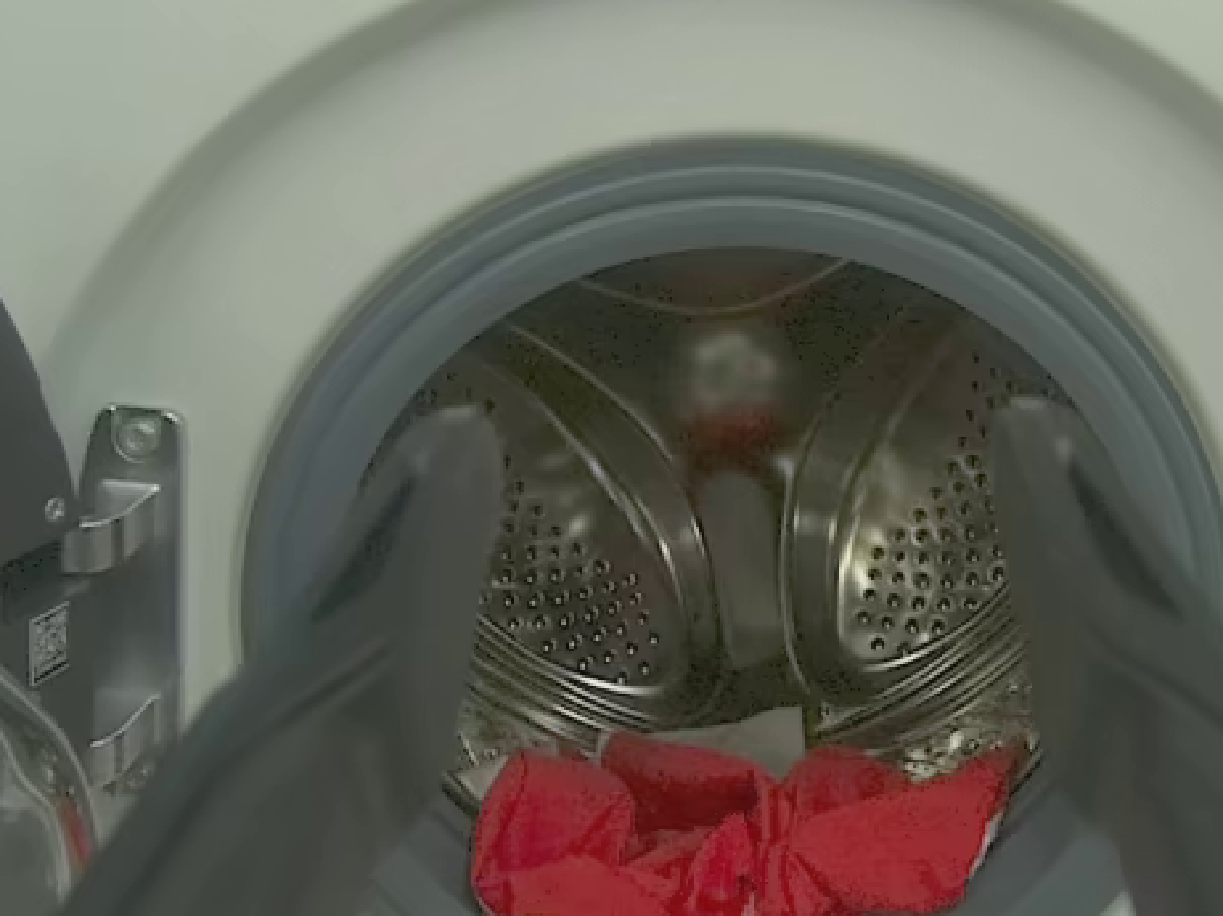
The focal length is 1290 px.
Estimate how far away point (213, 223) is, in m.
0.40
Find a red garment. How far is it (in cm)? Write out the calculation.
Position in the image: (660, 861)
Endpoints: (472, 857), (966, 878)
Size in the image = √((966 - 472)² + (878 - 857)²) = 494 px
Actual size ≈ 18.8 cm
Distance from the camera = focal length · actual size / size in the image = 1290 · 18.8 / 494 = 49.1 cm
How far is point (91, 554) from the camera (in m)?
0.39
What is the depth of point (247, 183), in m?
0.40
